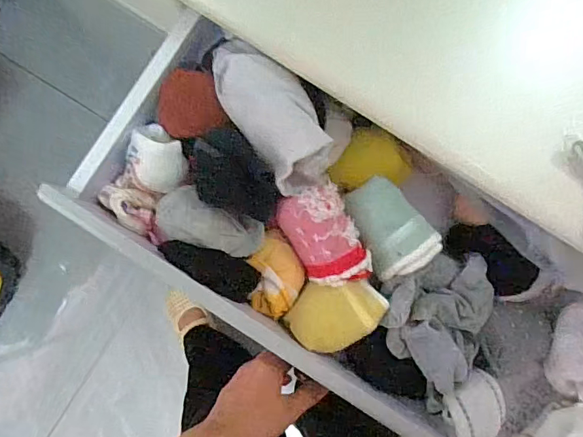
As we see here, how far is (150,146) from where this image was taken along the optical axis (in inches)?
17.21

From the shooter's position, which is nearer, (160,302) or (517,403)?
(517,403)

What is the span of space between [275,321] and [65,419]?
84.7 cm

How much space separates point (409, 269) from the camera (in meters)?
0.42

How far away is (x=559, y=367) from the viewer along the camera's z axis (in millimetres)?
437

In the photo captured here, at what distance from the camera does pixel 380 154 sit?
1.496 ft

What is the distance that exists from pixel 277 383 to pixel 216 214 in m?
0.16

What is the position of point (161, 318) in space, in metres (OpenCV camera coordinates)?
(-0.300, 0.232, 1.074)

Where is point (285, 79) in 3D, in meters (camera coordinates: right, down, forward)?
(-0.005, -0.124, 0.415)

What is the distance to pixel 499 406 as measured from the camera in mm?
425

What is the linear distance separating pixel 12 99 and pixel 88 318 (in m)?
0.59

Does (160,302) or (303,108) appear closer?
(303,108)

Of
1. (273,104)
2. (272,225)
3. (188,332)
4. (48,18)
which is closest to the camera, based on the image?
(273,104)

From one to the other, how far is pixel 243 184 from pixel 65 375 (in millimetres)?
875

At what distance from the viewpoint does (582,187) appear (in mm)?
381

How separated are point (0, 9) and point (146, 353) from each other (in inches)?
33.92

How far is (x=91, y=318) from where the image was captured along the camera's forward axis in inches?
42.80

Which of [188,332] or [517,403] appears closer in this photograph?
[517,403]

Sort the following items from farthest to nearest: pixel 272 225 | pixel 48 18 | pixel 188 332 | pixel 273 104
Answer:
1. pixel 48 18
2. pixel 188 332
3. pixel 272 225
4. pixel 273 104

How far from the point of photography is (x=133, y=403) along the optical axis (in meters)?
1.05

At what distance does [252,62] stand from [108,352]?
2.909 ft

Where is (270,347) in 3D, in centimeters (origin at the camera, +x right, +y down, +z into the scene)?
(-1.9, 11.9, 42.7)

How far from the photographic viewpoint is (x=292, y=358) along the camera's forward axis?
43.1 cm
